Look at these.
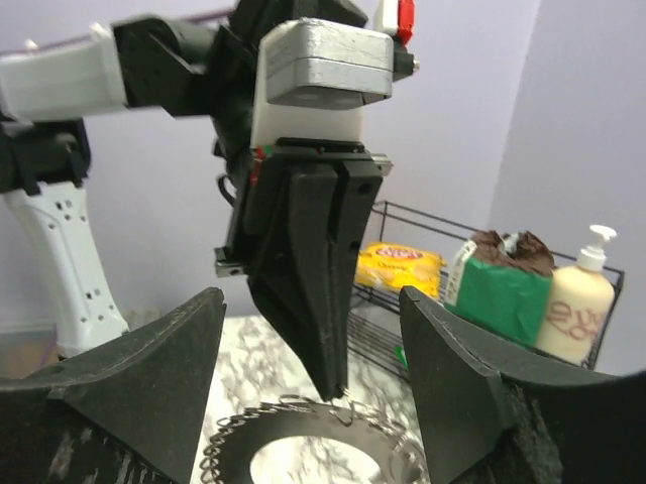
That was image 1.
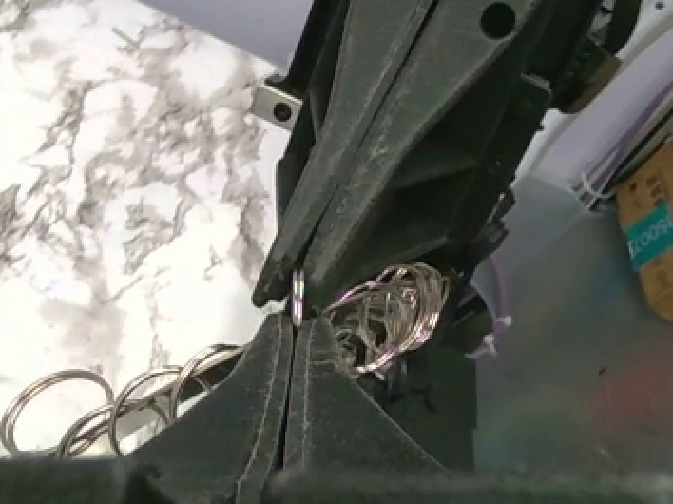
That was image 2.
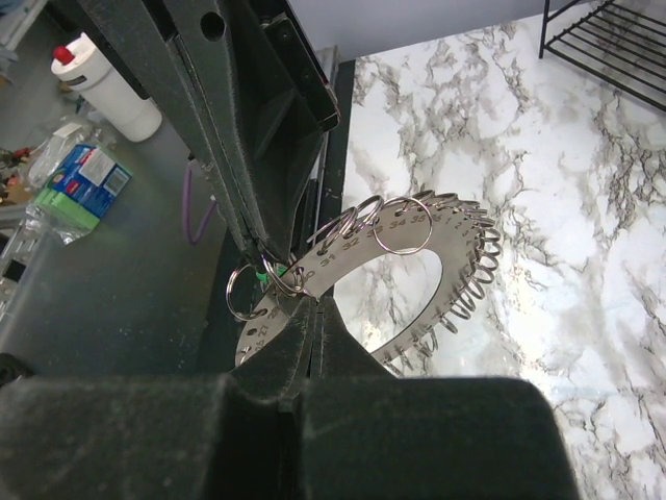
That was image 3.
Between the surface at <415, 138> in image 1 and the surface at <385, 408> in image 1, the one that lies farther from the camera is the surface at <415, 138> in image 1.
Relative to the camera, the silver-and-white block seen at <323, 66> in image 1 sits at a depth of 143 mm.
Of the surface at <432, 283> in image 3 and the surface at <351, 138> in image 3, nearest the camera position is the surface at <432, 283> in image 3.
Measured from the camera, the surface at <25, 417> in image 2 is 413 mm away.
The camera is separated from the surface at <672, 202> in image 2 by 768 mm.
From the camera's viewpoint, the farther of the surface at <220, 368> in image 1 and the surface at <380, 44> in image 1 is the surface at <220, 368> in image 1.
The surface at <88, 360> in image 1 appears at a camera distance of 83 mm.
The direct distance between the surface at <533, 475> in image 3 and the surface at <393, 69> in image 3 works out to 659 mm.
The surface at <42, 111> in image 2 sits 573 mm from the camera.
